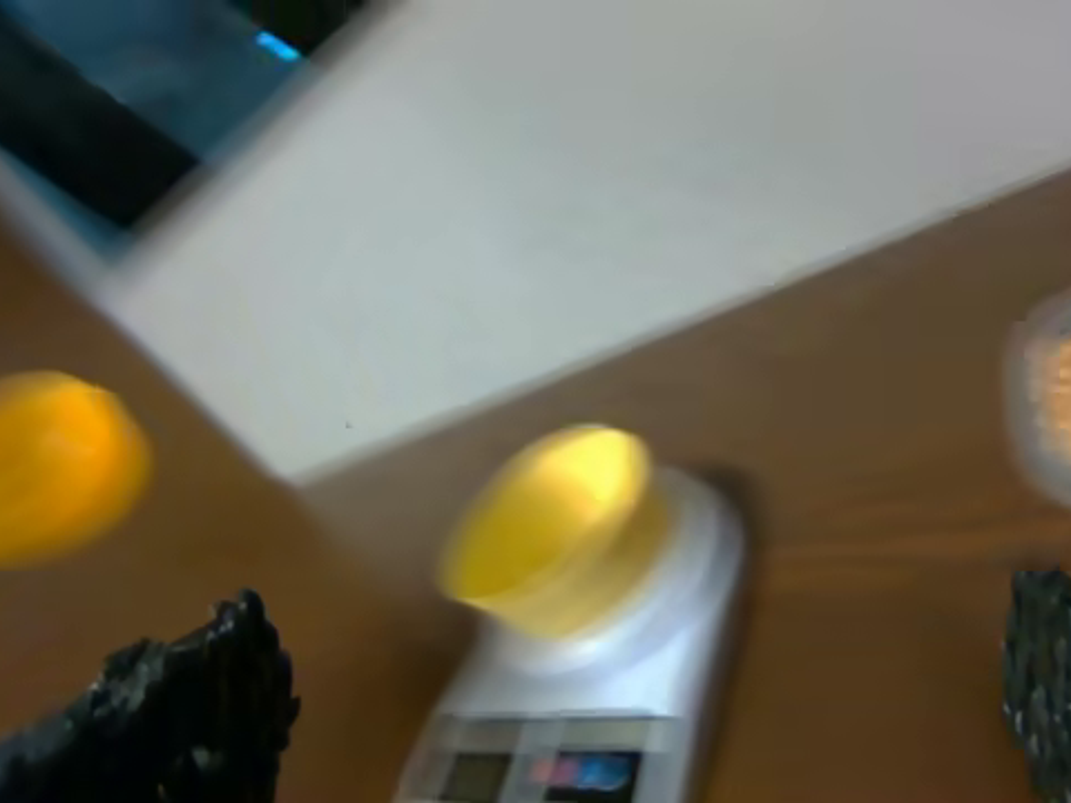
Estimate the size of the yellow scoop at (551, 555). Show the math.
Physical size: about 11.4 cm
Edges: (511, 625), (622, 432)
Size in pixels = sqrt((622 - 511)^2 + (625 - 432)^2) = 223 px
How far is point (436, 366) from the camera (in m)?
0.83
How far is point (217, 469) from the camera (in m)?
1.01
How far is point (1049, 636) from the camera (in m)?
0.08
